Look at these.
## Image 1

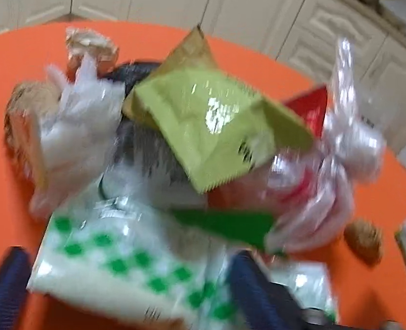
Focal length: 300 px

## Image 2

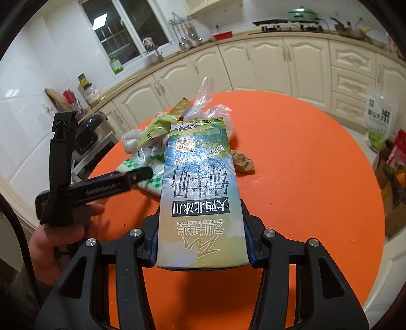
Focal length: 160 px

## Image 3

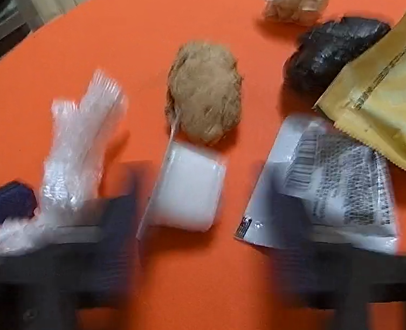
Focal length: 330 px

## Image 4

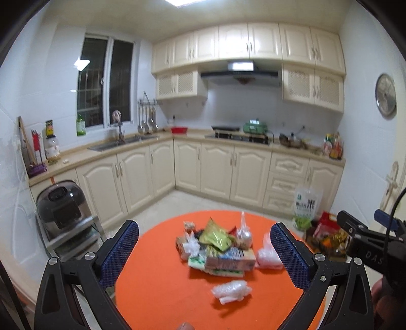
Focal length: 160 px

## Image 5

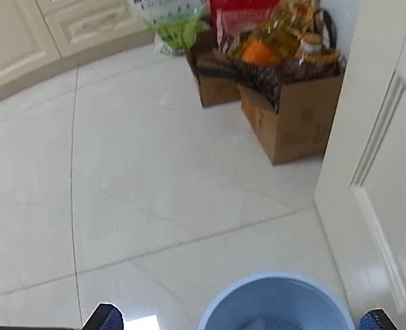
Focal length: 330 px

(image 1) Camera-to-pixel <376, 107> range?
about 1.24 m
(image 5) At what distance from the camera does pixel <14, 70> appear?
about 1.27 m
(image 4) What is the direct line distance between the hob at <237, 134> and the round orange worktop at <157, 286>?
about 1.65 m
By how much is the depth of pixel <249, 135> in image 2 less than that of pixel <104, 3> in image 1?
1.26 m
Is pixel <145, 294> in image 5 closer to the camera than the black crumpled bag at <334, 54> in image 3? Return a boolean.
false
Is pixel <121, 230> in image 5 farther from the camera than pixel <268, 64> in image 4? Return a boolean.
false
